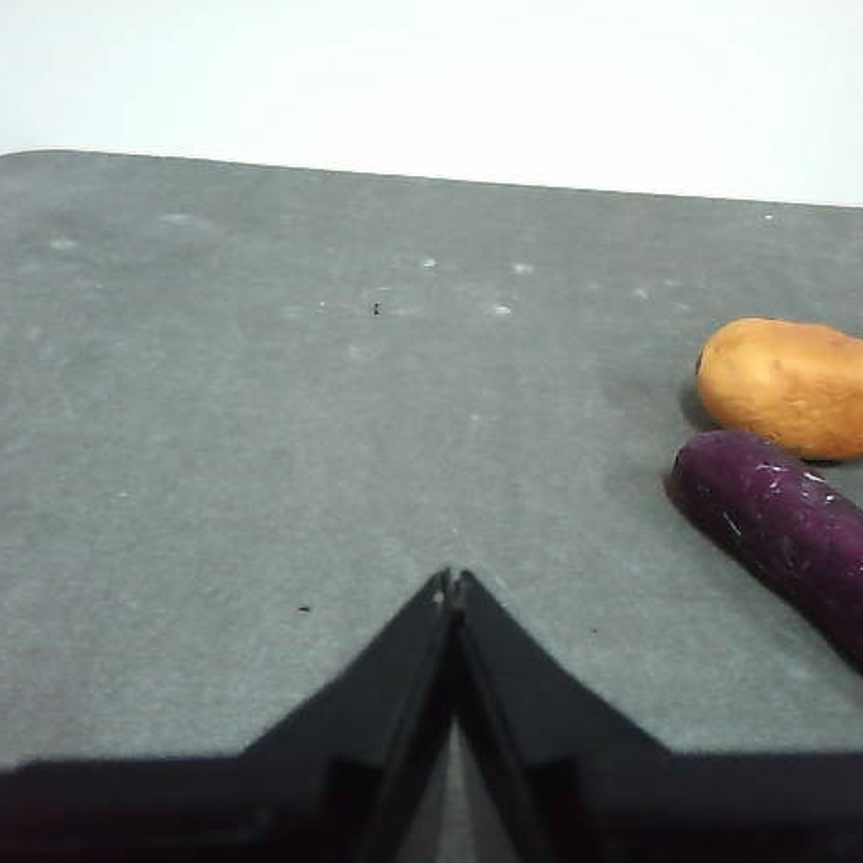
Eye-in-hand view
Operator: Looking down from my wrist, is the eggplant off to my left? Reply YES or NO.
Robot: NO
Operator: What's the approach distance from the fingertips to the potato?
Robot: 224 mm
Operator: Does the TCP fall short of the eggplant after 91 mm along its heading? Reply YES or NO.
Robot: YES
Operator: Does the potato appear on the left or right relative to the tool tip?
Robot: Right
